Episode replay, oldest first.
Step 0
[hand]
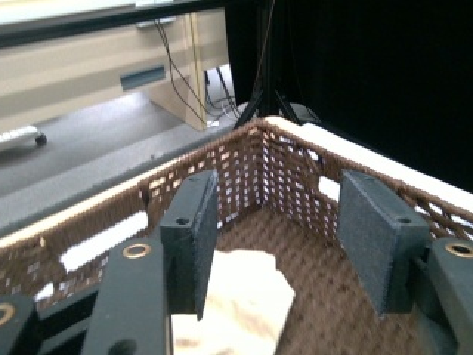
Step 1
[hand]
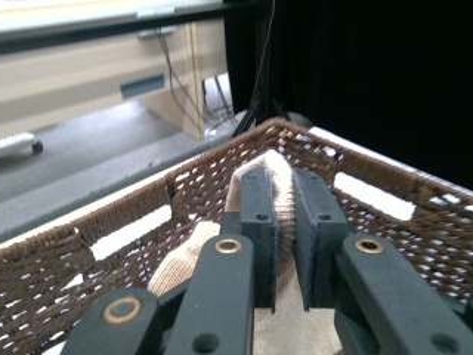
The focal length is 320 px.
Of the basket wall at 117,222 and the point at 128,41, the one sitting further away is the point at 128,41.
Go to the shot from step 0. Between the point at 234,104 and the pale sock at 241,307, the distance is 169.0 cm.
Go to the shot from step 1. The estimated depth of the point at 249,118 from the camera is 146.3 cm.
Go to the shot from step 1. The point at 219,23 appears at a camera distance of 157.1 cm.
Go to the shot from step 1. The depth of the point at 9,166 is 164.1 cm.
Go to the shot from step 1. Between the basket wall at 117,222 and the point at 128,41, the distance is 127.1 cm.
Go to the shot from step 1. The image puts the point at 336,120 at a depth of 149.4 cm.
